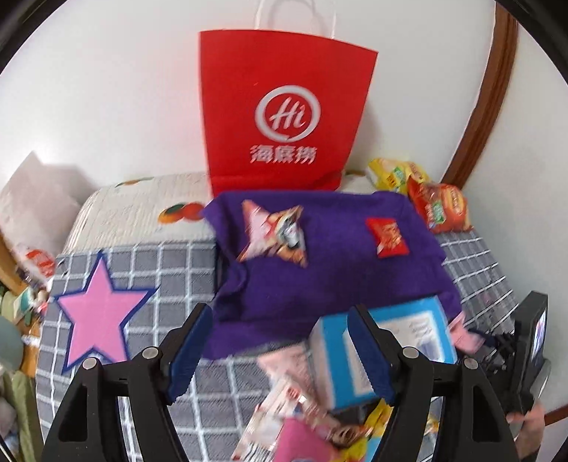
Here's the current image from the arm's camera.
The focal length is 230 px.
Query: Say the depth of the point at (360, 267). Measure in inches.
Result: 12.2 inches
Query: Tell me how far it is between the point at (339, 252) and the point at (276, 369). Measure in inches.
Result: 7.4 inches
Query: What's the distance to the point at (312, 251) from the camera position (inches)?
Result: 12.6 inches
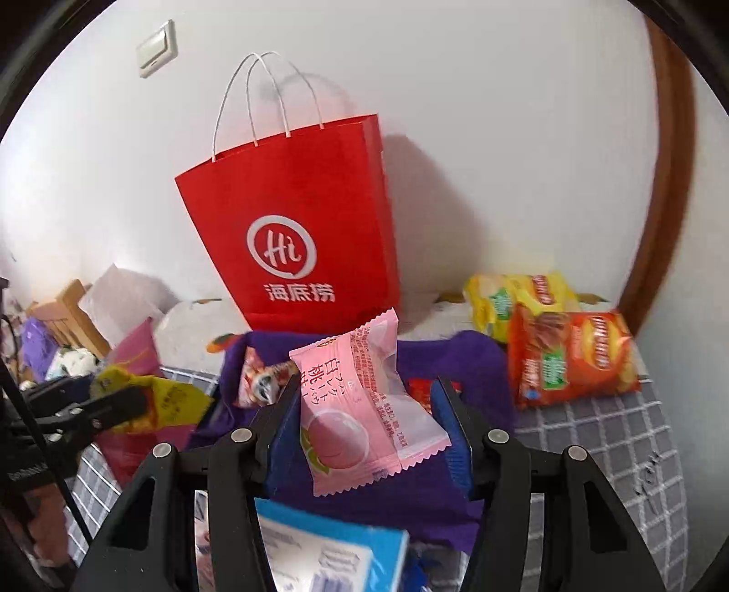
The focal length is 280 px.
Query: Say the depth of the point at (248, 130). Measure in inches.
Result: 12.0 inches
Query: Tell me how far it is between the point at (414, 390) and the point at (449, 150). Measure in inches.
Result: 11.8 inches
Query: What's the distance to the point at (449, 150) from the camera position (inches)?
Result: 12.2 inches
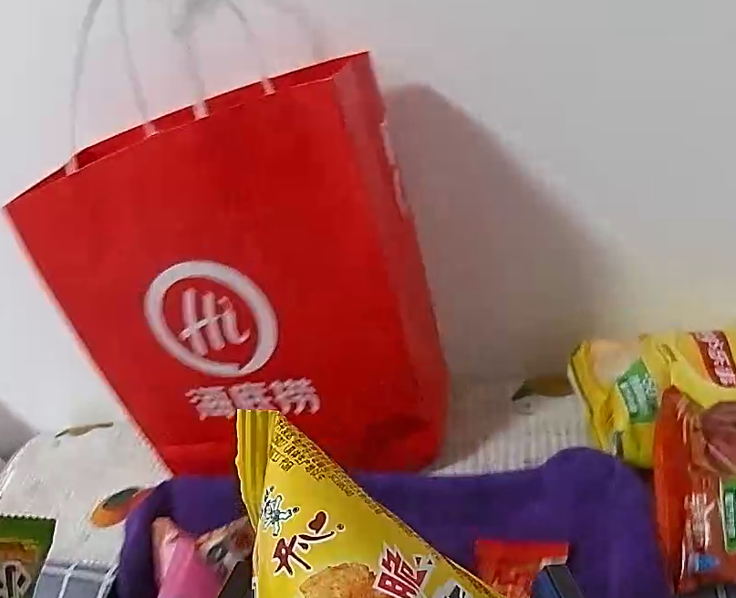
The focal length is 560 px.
Query: Say the depth of the point at (416, 31). Measure in inches.
Result: 13.6 inches
Query: Tell me how far it is between the point at (460, 87) and the point at (616, 171). Measure in inches.
Result: 4.9 inches
Query: What's the distance to the point at (575, 178) from the camera position (inches)?
Result: 14.9 inches
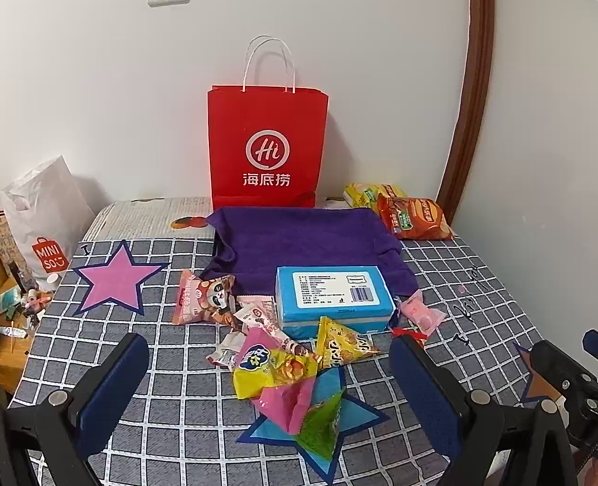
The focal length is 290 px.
Query: Say the depth of the point at (182, 332). Measure in inches.
Result: 14.0 inches
Query: Tell me how far it is between the point at (263, 190) and the point at (325, 452). Measure in inches.
Result: 19.4 inches
Query: What's the distance to the point at (263, 190) from the camera position (inches)?
Result: 23.4 inches
